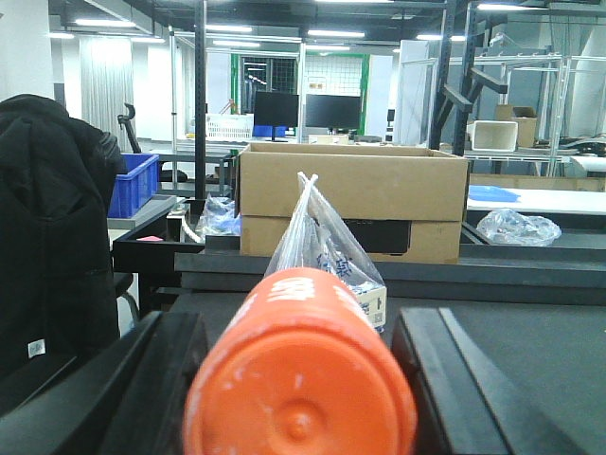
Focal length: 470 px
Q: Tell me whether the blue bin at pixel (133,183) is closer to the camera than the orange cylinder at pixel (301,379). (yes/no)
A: no
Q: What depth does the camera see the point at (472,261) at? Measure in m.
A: 1.12 metres from the camera.
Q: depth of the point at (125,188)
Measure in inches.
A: About 55 inches from the camera.
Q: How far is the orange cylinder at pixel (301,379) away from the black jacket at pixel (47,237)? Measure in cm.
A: Roughly 97 centimetres in a straight line.
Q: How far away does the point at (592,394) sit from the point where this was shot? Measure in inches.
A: Looks like 25 inches.
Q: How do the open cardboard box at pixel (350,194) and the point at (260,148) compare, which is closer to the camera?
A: The open cardboard box at pixel (350,194) is closer.
